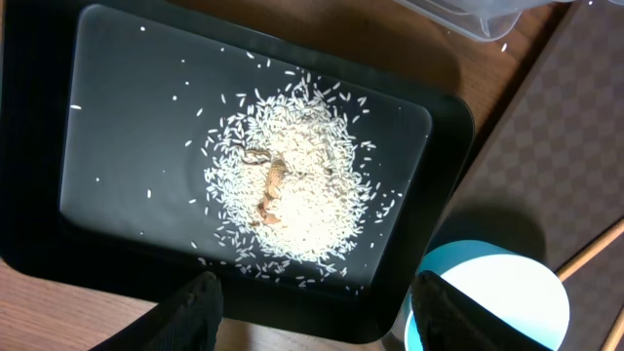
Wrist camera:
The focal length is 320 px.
The black tray near (111, 261), left or right of the fingertips, and how much in millimeters? Answer in JSON. Positive means right. -> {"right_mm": -151}
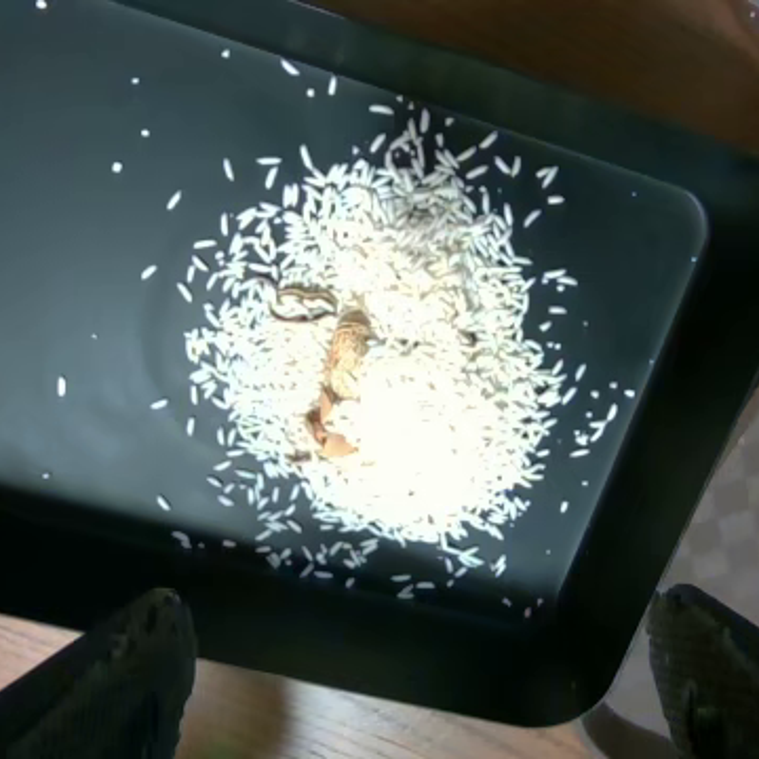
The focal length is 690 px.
The black tray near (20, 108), left or right of the fingertips, and how much in millimeters? Answer in JSON. Count right as positive. -> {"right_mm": -114}
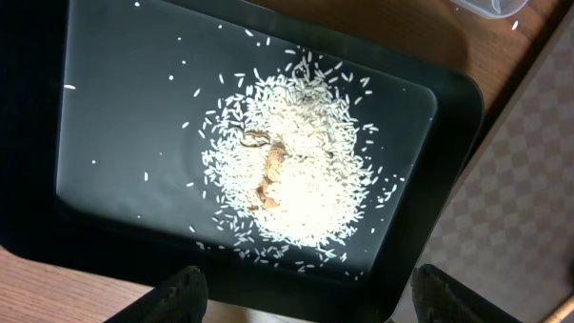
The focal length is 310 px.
The black tray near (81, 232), left or right of the fingertips, and how much in millimeters? Answer in JSON. Count right as positive. -> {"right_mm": -168}
